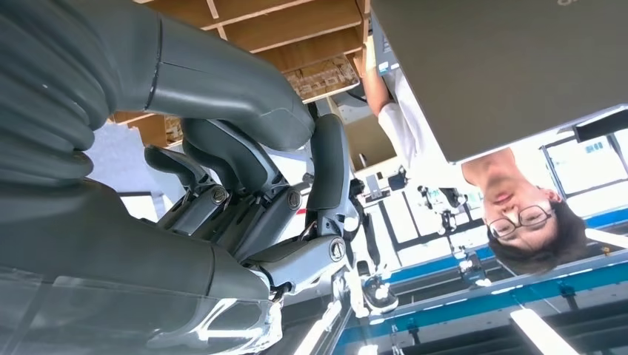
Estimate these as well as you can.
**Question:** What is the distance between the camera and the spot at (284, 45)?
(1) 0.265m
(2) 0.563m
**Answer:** 1

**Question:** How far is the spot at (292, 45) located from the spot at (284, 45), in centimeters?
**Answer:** 0.7cm

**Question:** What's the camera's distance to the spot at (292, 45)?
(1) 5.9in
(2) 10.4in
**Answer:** 2

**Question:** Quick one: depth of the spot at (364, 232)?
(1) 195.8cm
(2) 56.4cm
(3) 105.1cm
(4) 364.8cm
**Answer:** 1

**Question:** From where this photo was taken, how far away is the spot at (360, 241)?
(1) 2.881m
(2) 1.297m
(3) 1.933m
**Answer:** 3

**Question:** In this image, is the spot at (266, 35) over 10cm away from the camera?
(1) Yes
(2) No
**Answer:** 1

